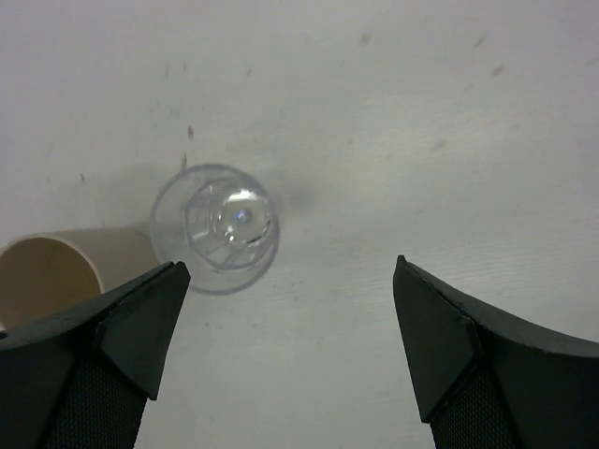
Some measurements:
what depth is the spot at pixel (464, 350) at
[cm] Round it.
Around 8 cm
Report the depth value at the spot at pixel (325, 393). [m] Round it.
Around 0.33 m
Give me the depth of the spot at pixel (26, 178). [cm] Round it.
Around 32 cm
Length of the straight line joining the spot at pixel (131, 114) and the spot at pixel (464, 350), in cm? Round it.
Around 32 cm
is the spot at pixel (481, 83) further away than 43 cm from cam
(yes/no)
No
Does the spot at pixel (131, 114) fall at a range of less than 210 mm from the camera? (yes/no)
No
